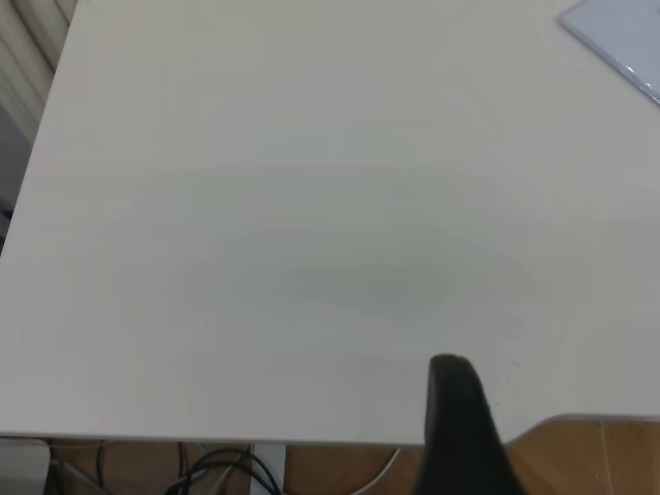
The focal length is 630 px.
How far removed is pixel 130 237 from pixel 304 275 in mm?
152

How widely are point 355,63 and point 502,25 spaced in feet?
0.482

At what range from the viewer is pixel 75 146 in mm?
577

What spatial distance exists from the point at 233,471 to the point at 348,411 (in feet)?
2.529

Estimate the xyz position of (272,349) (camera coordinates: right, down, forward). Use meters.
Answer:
(-0.049, 0.071, 0.478)

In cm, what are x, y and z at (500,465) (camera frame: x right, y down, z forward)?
(2.2, 2.9, 8.8)

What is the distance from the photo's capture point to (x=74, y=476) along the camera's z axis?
116.2cm

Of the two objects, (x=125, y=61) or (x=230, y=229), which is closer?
(x=230, y=229)

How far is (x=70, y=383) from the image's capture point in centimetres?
47.7

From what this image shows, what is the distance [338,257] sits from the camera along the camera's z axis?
51.1cm

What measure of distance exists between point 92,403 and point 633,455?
1.001 m

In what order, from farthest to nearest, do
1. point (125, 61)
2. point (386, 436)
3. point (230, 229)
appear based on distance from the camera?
point (125, 61) → point (230, 229) → point (386, 436)

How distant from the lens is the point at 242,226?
0.530m

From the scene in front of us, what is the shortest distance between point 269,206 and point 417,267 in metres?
0.136

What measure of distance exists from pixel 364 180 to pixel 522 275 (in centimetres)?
15.3

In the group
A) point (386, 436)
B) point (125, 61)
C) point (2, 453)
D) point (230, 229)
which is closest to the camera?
point (386, 436)

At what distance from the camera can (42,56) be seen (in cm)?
74.4

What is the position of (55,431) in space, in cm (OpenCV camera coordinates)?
(-20.4, 12.8, 46.1)

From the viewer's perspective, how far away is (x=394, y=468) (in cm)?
114.0

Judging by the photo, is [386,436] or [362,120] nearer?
[386,436]

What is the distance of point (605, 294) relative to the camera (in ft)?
1.586

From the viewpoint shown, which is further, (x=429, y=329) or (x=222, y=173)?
(x=222, y=173)

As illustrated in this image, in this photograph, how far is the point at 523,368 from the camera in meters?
0.460
